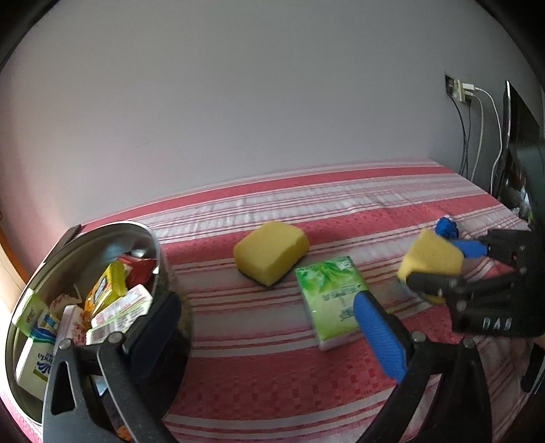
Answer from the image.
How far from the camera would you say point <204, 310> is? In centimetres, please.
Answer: Approximately 18.2 cm
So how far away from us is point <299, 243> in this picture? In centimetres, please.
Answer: Approximately 20.7 cm
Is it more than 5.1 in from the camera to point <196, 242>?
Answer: Yes
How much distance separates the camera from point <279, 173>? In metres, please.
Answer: Approximately 0.433 m
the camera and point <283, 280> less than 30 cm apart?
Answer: Yes
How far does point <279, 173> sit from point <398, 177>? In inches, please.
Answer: Approximately 10.2 in
